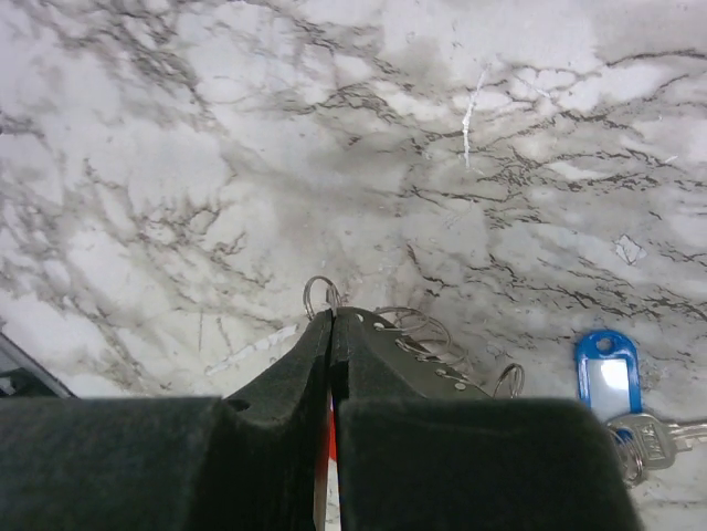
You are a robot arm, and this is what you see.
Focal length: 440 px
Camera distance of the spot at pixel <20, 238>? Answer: roughly 40.8 centimeters
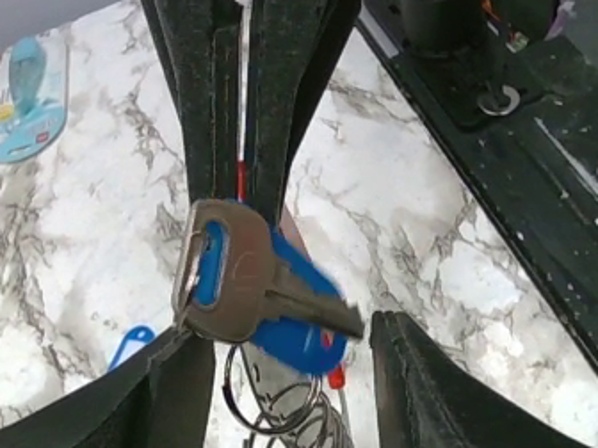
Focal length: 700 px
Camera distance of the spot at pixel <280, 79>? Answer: roughly 12.6 centimeters
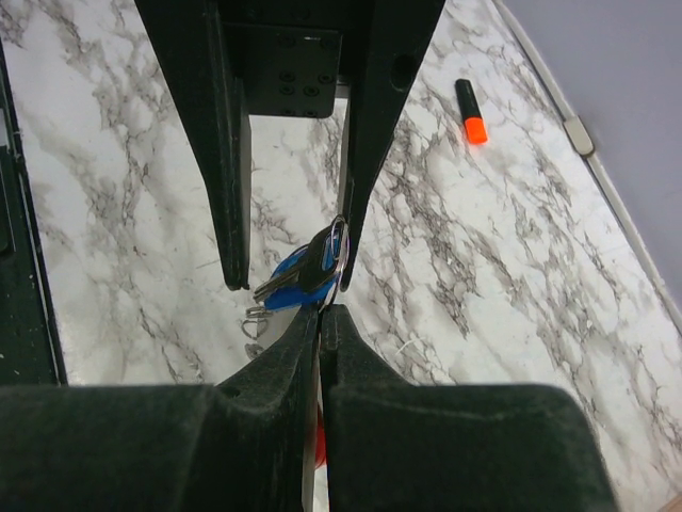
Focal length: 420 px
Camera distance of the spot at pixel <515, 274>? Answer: roughly 51.9 centimeters
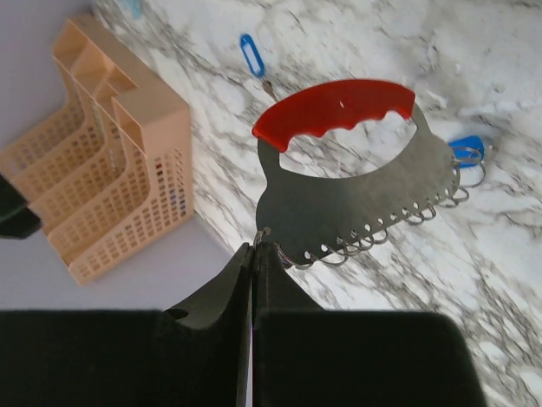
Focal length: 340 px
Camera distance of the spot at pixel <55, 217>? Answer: roughly 73.0 centimeters
